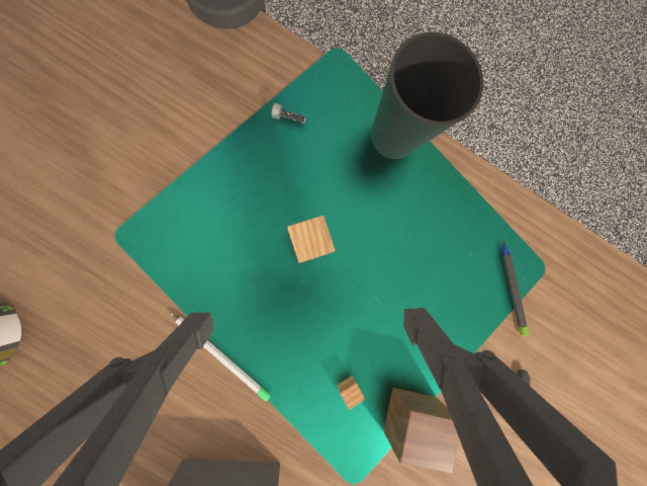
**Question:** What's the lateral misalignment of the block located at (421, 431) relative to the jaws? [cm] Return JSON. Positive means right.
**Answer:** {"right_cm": 9.9}

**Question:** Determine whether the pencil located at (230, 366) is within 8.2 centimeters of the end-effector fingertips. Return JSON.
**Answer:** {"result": false}

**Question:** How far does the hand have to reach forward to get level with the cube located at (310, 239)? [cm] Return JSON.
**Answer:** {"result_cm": 12.4}

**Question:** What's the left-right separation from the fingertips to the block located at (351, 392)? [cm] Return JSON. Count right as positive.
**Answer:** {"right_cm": 3.7}

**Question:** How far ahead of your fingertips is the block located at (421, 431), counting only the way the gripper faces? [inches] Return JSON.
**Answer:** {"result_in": 2.2}

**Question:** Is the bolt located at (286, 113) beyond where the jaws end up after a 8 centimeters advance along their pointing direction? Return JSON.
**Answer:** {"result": true}

